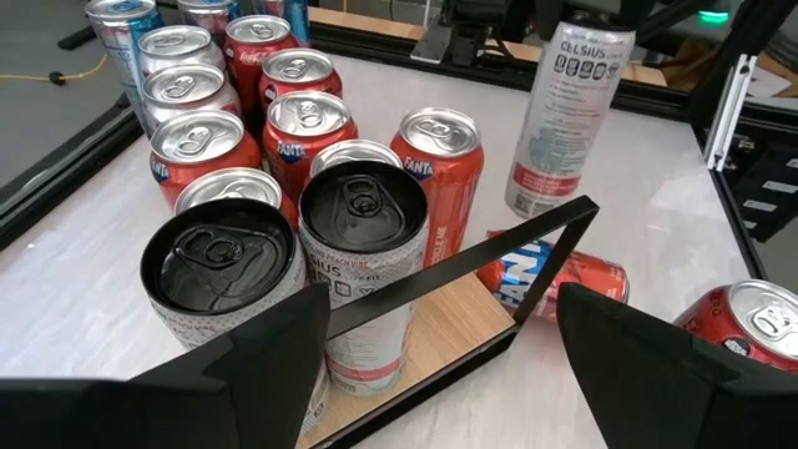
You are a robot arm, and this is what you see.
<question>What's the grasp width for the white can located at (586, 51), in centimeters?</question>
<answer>5.4 cm wide.</answer>
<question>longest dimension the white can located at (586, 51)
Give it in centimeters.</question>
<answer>close to 15.1 cm</answer>
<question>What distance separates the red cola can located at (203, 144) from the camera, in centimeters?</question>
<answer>Approximately 24.0 cm.</answer>
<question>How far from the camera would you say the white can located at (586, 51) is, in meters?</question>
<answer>It's 0.256 m away.</answer>
